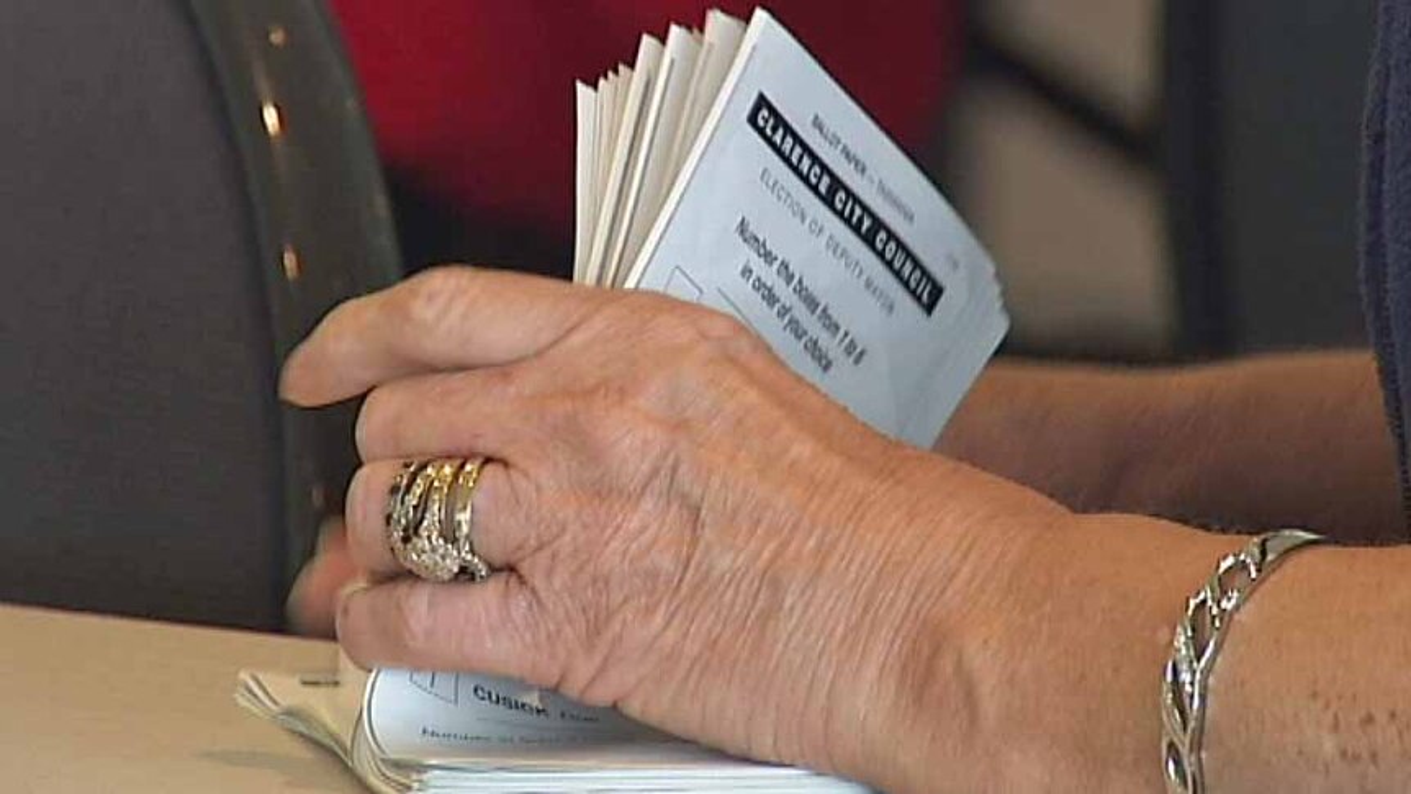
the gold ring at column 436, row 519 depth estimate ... 679 mm
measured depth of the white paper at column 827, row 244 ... 704 mm
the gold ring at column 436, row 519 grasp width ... 24 mm
